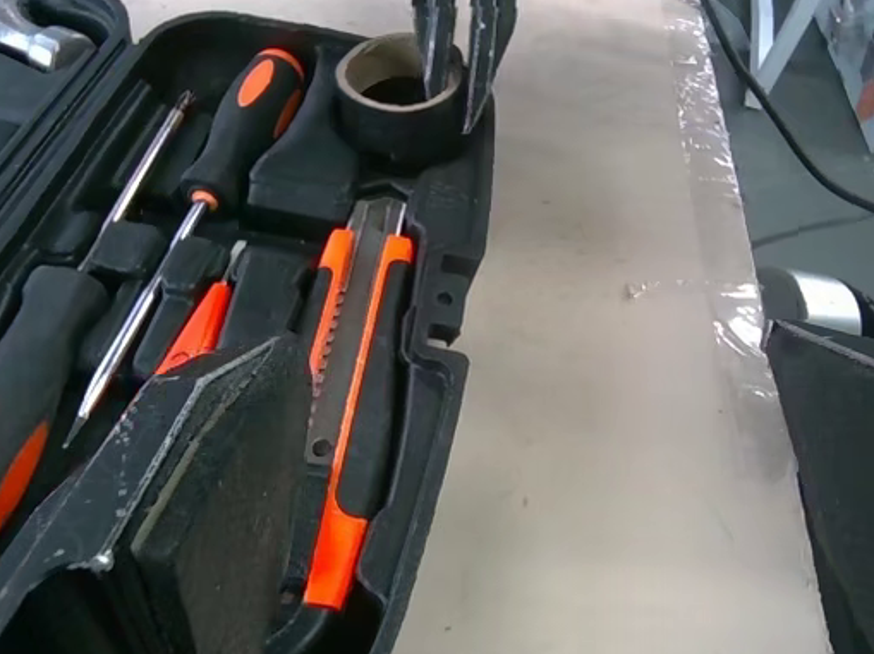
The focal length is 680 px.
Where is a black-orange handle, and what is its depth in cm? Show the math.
Position in the image: (256, 109)
Edges: (217, 112), (269, 145)
Size in the image = √((269 − 217)² + (145 − 112)²) = 62 px
Actual size ≈ 2.2 cm
Depth = focal length × actual size / size in the image = 680 × 2.2 / 62 = 24.1 cm
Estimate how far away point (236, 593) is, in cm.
7.0
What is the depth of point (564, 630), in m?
0.173
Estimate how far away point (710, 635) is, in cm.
17.8
